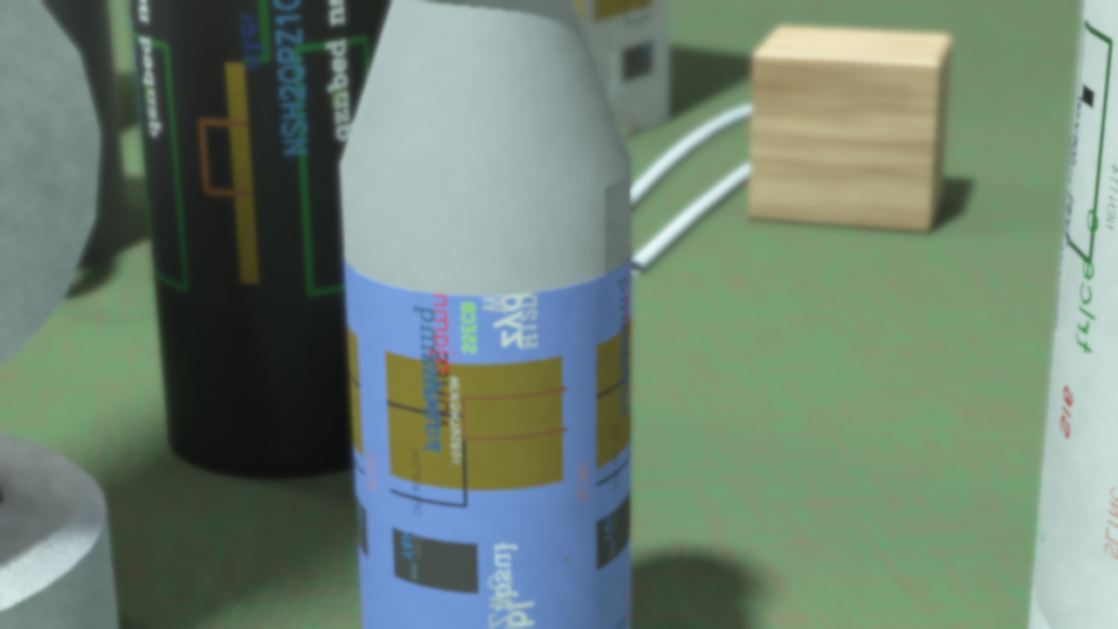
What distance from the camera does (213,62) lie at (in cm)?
39.2

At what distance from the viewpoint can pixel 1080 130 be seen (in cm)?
26.0

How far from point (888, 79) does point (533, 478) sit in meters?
0.322

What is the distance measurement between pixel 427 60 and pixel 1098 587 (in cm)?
12.4

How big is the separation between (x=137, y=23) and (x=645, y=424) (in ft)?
0.501

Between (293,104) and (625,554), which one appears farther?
(293,104)

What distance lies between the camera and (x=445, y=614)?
30.1cm

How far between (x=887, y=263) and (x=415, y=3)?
12.34 inches

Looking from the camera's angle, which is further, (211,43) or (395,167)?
(211,43)

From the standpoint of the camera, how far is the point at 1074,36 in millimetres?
880

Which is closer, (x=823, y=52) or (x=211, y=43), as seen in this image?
(x=211, y=43)

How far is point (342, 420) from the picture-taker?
0.424 m

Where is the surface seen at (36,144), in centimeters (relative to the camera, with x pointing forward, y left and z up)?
(30.6, 8.6, 2.8)

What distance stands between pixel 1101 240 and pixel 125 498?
24.2cm

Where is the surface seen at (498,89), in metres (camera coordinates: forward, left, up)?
(0.276, 0.009, 0.033)

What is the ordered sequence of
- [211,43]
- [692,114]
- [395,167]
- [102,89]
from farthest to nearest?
[692,114]
[102,89]
[211,43]
[395,167]

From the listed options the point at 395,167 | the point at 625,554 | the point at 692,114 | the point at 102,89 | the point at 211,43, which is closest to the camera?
the point at 395,167

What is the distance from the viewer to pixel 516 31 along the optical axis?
0.907 feet

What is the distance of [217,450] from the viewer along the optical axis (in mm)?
426

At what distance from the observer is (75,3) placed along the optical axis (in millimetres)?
546

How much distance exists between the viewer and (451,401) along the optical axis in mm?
287

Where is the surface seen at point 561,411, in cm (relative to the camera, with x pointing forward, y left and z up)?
(29.1, 0.0, -1.5)

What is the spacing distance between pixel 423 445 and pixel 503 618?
0.032 m
